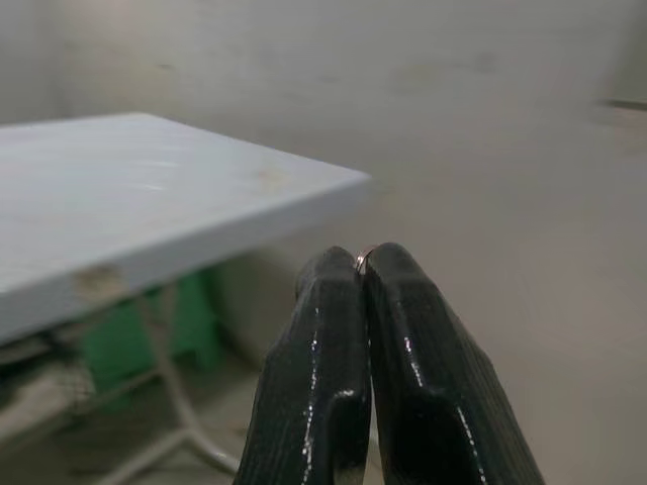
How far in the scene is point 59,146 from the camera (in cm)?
83.4

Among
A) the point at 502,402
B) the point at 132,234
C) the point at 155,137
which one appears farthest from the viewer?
the point at 155,137

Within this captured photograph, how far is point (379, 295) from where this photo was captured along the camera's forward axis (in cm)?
7.4

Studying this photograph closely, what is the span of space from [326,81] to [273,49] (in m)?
0.135

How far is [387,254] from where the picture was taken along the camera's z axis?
0.088 meters

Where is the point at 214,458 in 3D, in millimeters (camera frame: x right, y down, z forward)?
(-229, 464, 865)

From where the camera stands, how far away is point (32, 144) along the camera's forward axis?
0.838 m

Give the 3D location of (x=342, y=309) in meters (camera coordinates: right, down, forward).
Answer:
(0.003, 0.012, 0.069)

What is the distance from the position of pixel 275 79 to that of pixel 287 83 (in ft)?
0.105

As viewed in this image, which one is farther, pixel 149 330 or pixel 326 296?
pixel 149 330

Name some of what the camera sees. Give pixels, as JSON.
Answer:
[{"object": "keys", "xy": [360, 260]}]

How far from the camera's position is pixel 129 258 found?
0.359 meters

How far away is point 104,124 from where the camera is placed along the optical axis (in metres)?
0.892

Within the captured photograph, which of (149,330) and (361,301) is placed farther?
(149,330)

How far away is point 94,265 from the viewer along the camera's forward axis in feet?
1.109

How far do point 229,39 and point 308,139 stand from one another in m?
0.286

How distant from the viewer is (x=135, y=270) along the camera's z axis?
0.366 metres

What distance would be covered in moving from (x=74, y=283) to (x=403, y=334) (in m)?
0.343
